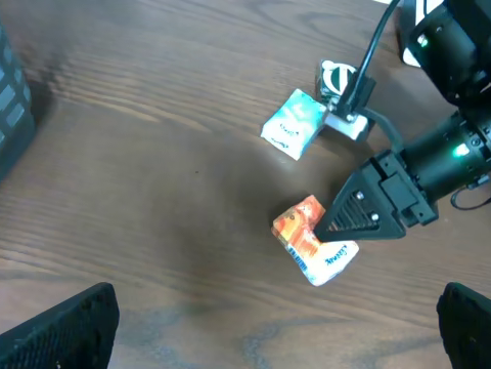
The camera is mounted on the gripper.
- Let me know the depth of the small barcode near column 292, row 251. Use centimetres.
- 32.0 centimeters
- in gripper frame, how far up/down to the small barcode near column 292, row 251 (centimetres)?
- 12.6 centimeters down
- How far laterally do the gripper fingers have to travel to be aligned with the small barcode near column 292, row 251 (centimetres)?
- 1.6 centimeters to the right
